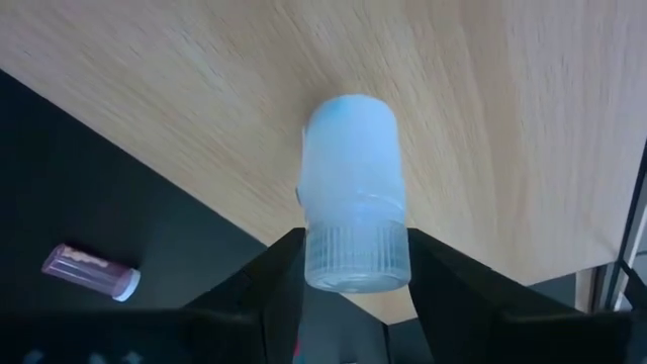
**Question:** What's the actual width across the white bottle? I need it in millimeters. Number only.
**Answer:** 34

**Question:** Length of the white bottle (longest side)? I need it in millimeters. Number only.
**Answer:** 67

